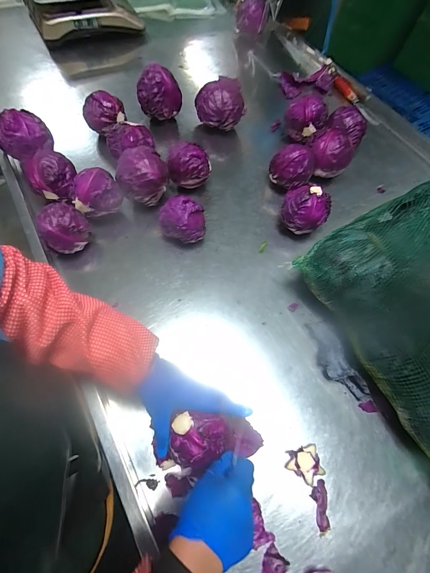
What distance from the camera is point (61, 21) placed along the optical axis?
85.9 cm

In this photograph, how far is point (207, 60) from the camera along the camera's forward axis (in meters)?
0.929

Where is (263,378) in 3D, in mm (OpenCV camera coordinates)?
(92, 173, 508)

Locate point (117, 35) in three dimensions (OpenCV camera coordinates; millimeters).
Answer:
(-335, -865, 936)

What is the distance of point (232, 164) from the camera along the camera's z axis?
0.776 m

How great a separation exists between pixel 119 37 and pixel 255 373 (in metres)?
1.187

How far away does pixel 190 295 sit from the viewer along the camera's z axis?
562 mm

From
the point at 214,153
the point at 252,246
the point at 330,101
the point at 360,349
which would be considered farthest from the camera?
the point at 330,101

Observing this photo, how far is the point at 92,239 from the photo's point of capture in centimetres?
62.5

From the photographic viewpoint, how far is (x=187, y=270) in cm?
59.1

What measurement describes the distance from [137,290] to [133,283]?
0.71 inches

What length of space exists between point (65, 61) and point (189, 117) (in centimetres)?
51.1

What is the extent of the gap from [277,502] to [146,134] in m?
0.782

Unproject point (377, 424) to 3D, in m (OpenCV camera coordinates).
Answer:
(0.292, 0.248, 0.487)

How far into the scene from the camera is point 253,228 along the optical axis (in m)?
0.656

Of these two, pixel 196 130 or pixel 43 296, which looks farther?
pixel 196 130

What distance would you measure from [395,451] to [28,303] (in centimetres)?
60.9

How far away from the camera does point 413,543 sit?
41.8 centimetres

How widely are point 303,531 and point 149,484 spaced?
245mm

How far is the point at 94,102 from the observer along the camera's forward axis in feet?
2.240

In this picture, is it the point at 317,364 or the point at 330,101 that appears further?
the point at 330,101

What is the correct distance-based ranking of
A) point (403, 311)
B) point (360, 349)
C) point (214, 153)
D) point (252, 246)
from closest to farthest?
point (403, 311), point (360, 349), point (252, 246), point (214, 153)

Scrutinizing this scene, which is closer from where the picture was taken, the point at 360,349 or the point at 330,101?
the point at 360,349
